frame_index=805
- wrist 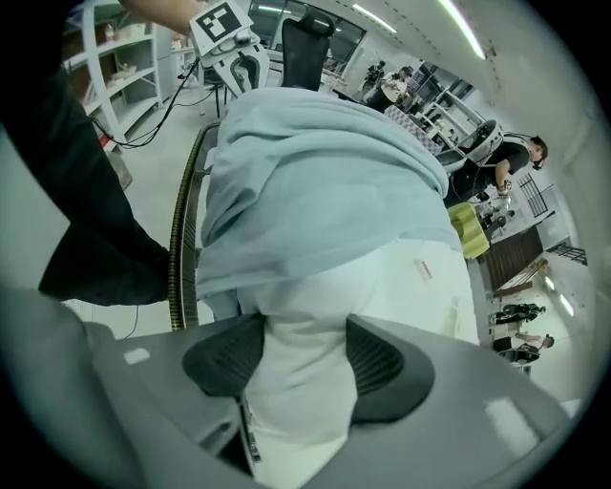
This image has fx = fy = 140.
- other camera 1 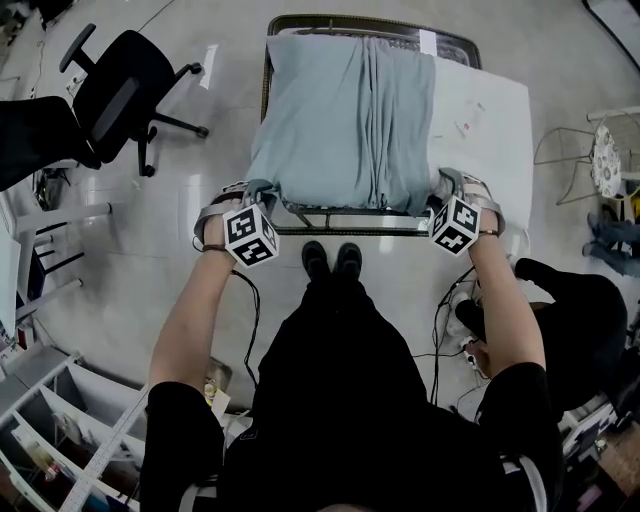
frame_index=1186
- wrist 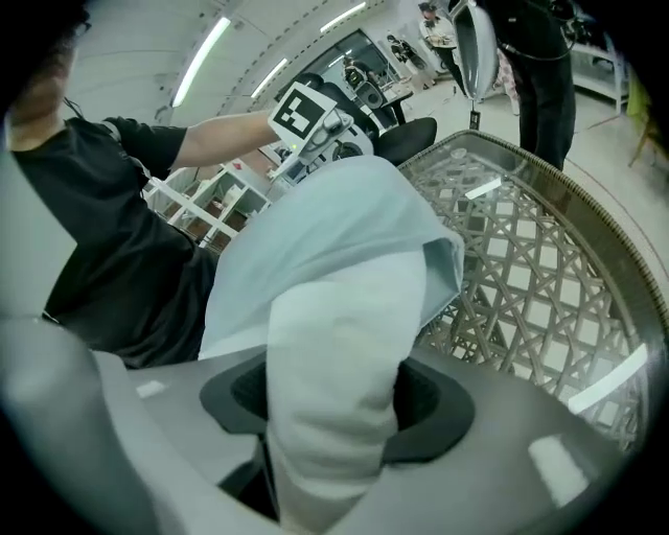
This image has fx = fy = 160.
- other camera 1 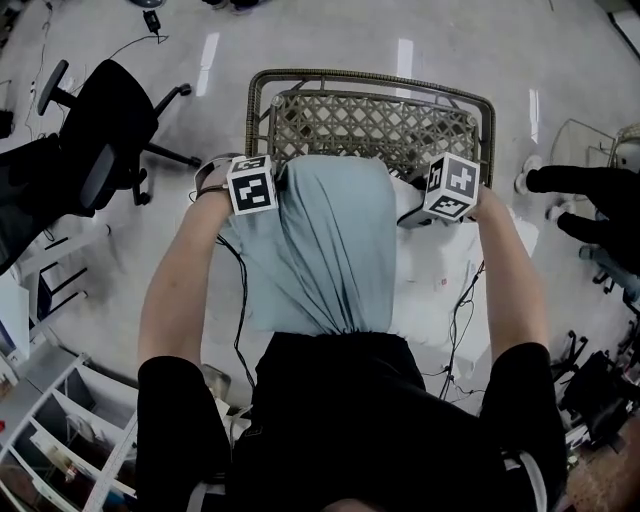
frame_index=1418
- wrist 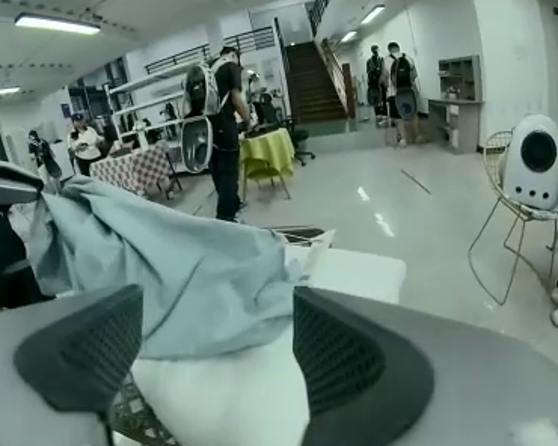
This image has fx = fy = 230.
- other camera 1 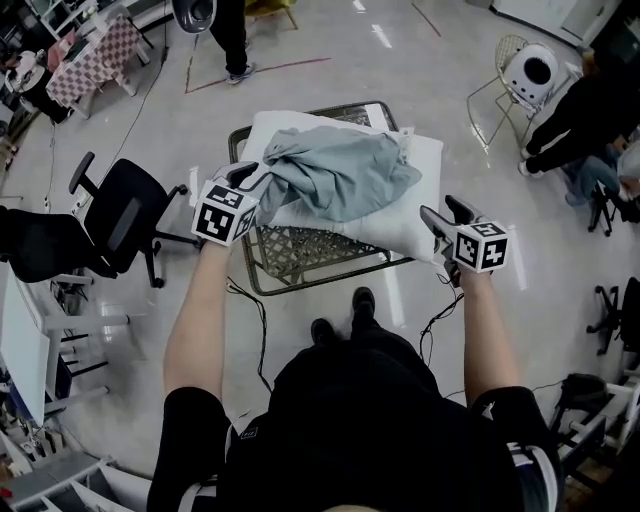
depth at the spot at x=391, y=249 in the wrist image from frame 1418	160.0 centimeters
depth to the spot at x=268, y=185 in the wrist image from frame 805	10.3 centimeters
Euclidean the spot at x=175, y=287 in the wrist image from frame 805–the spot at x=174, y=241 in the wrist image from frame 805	6.0 centimeters
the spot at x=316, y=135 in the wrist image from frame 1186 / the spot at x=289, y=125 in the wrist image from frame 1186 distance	4.0 centimeters
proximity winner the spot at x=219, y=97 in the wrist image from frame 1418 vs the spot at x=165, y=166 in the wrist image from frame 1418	the spot at x=219, y=97 in the wrist image from frame 1418
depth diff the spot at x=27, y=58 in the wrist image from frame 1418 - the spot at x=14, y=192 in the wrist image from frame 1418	141.9 centimeters
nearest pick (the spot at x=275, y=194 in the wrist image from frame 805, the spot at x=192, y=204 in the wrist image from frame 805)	the spot at x=275, y=194 in the wrist image from frame 805
